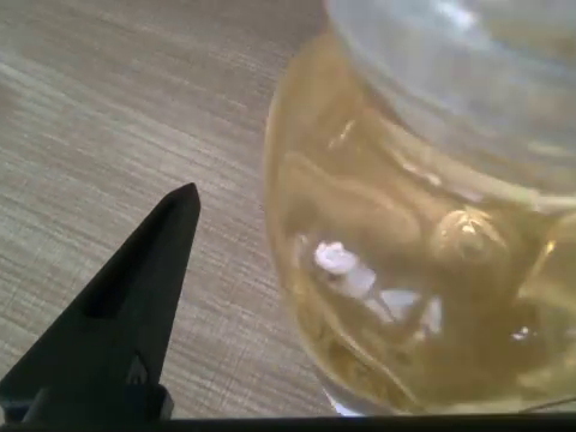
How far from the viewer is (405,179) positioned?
0.576 ft

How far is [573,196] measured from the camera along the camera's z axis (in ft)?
0.580

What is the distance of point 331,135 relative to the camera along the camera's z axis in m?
0.187

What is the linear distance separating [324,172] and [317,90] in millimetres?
47

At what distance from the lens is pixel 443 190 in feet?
0.570

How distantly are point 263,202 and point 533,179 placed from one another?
5.12 inches

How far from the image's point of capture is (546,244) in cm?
16.7

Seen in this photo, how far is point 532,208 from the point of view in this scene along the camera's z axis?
17.3cm

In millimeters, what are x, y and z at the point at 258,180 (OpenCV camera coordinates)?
(-13, -17, 193)

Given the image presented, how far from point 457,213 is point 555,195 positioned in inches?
2.09

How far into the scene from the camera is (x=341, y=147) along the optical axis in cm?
18.4

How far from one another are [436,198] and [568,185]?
0.229 ft

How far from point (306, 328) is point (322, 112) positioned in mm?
103

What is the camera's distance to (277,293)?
17.3 cm

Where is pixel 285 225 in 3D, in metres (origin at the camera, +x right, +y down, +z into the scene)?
(-0.001, 0.004, 0.178)

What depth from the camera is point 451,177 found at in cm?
17.8

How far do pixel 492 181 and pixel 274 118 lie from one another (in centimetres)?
11.0

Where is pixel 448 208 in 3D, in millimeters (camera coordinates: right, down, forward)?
(71, -3, 169)
